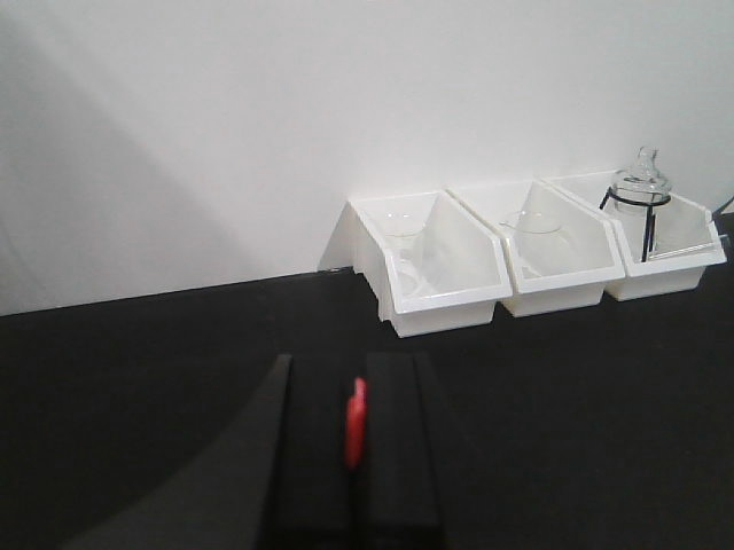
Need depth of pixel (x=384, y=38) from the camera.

roughly 0.751 m

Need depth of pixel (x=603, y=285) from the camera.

roughly 0.753 m

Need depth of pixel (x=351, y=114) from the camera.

roughly 0.783 m

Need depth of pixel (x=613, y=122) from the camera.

roughly 0.901 m

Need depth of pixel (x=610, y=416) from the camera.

roughly 0.584 m

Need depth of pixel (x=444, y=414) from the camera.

roughly 0.095 m

